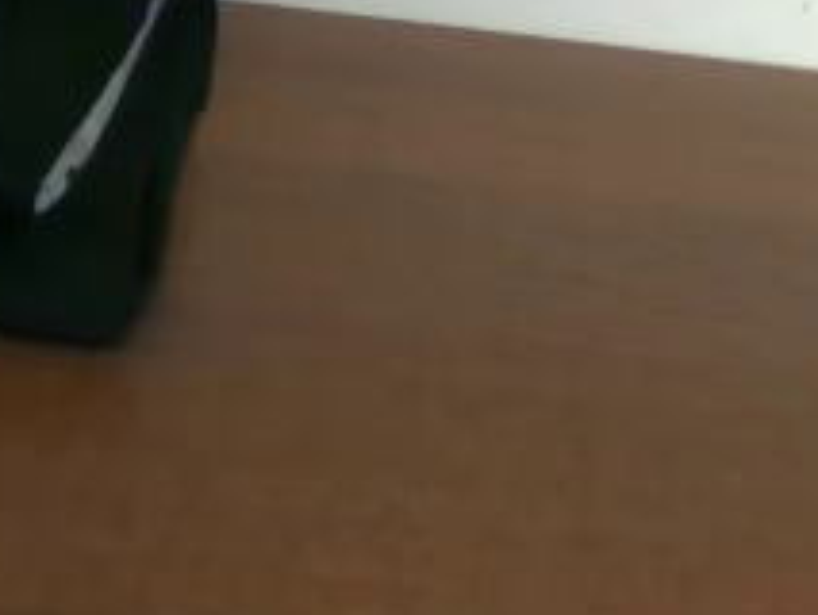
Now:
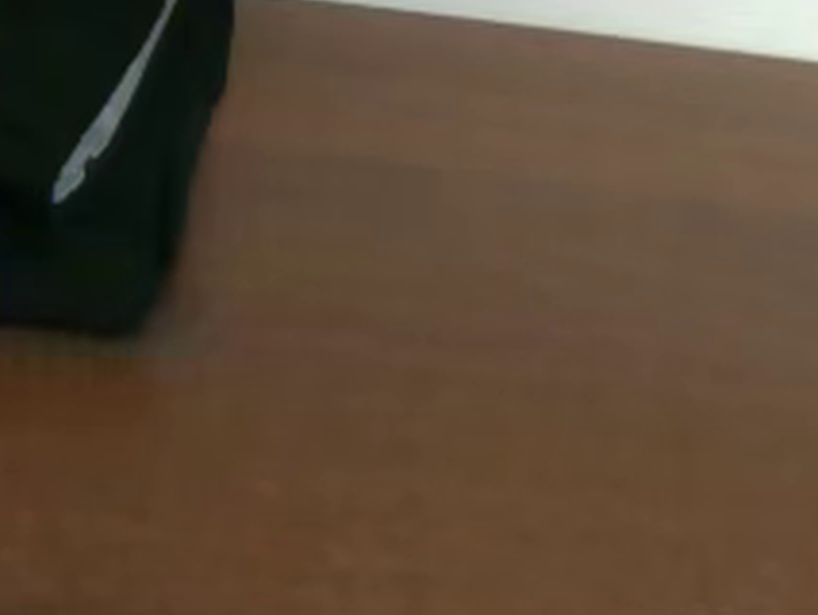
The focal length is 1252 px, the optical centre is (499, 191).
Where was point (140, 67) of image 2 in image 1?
[122, 77]
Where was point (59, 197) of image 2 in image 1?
[41, 208]
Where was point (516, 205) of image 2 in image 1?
[500, 213]
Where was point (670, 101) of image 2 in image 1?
[653, 109]
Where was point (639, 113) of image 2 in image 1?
[622, 120]
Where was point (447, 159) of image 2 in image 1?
[431, 167]
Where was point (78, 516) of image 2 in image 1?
[61, 527]
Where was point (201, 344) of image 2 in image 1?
[185, 353]
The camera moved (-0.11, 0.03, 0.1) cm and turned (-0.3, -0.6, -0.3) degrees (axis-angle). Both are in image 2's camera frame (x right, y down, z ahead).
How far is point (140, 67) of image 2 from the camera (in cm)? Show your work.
Same point in image 1: (122, 77)
Lens distortion: small
Corrected for the turn = (122, 77) rotated by (0.3, 0.6, 0.3) degrees = (137, 69)
Disparity in x = 137 − 140 = -3 px, too small to triangulate
Estimated depth ≈ 48.4 cm
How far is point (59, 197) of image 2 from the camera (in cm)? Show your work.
Same point in image 1: (41, 208)
Lens distortion: small
Corrected for the turn = (41, 208) rotated by (0.3, 0.6, 0.3) degrees = (56, 199)
Disparity in x = 56 − 59 = -3 px, too small to triangulate
Estimated depth ≈ 40.4 cm
